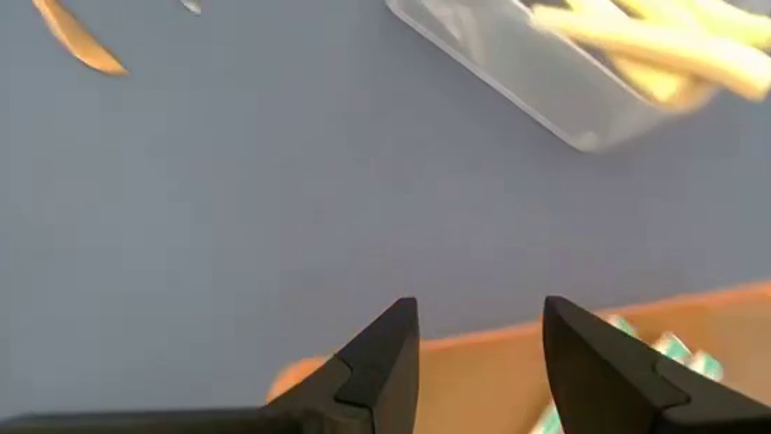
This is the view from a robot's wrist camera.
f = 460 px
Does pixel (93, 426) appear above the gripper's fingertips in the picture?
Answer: No.
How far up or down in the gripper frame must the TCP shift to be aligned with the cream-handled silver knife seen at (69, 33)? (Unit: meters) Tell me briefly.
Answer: 0.081 m up in the tool frame.
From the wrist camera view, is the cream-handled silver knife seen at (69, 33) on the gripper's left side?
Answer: Yes.
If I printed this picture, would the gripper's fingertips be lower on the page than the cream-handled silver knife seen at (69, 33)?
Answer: Yes.
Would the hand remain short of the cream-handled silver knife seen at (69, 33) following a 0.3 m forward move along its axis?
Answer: No.
